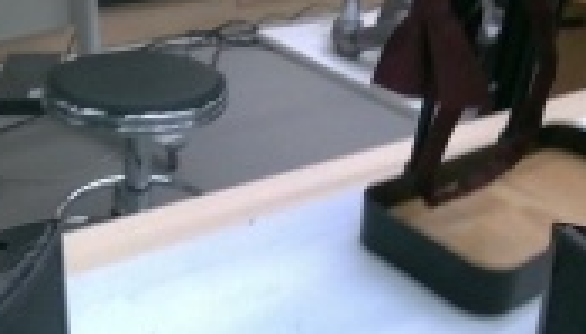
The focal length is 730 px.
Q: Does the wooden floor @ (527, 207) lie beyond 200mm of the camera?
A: yep
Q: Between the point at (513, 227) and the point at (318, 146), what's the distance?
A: Best guess: 1622mm.
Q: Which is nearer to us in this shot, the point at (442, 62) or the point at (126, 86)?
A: The point at (442, 62) sits closer.
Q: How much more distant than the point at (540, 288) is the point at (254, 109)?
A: Looks like 1893mm.
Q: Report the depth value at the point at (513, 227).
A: Roughly 425mm.
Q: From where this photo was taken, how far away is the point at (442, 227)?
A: Roughly 417mm.
